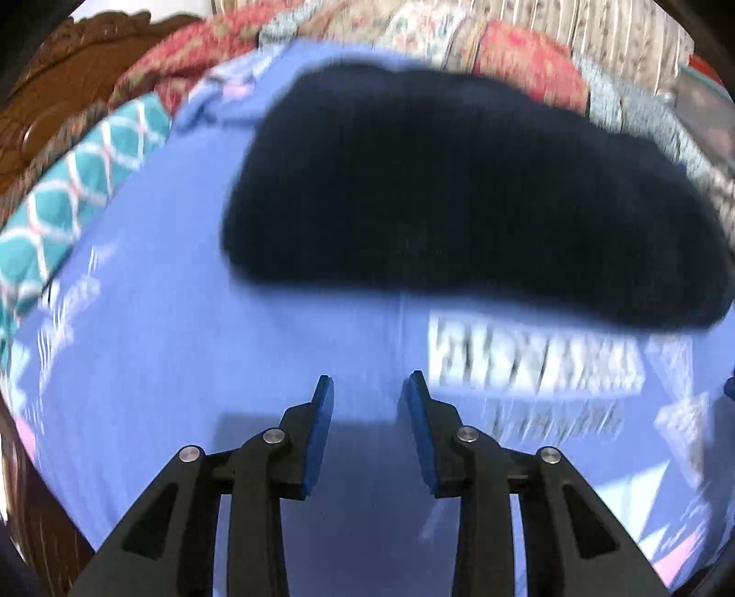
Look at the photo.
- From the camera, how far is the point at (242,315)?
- 16.2 cm
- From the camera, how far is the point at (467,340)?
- 14.8 cm
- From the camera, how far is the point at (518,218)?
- 12.0 cm
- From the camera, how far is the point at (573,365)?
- 14.0 cm
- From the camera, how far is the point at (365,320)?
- 15.6 cm
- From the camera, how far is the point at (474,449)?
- 7.1 cm
